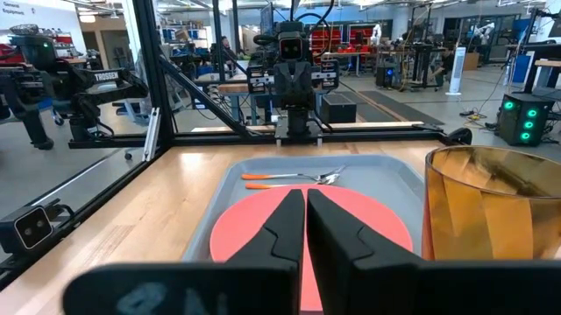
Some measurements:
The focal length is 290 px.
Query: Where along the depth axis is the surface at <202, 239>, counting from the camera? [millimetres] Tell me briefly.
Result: The depth of the surface at <202, 239> is 387 mm.
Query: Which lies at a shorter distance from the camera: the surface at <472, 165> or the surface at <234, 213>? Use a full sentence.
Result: Between the surface at <472, 165> and the surface at <234, 213>, the one more in the foreground is the surface at <472, 165>.
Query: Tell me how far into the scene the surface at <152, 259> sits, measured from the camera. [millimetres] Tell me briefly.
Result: The depth of the surface at <152, 259> is 355 mm.
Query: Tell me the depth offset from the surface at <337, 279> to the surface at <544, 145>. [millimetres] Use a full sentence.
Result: Seen from the camera, the surface at <544, 145> lies further off than the surface at <337, 279> by about 2995 mm.
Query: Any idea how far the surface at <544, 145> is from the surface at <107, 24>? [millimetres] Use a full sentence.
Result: The real-world distance between the surface at <544, 145> and the surface at <107, 24> is approximately 5922 mm.
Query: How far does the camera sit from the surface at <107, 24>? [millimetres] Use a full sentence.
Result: From the look of it, the surface at <107, 24> is 4268 mm from the camera.
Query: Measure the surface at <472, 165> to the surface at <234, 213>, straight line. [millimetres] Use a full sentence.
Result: distance from the surface at <472, 165> to the surface at <234, 213> is roughly 289 mm
